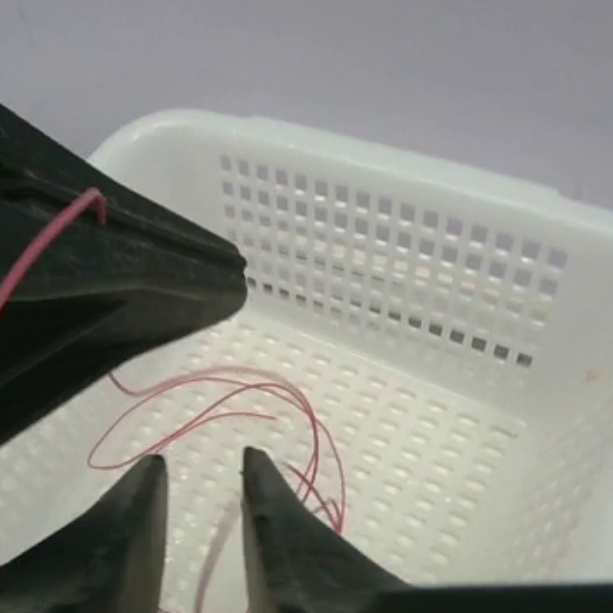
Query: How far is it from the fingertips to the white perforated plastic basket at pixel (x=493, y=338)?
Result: about 20.1 centimetres
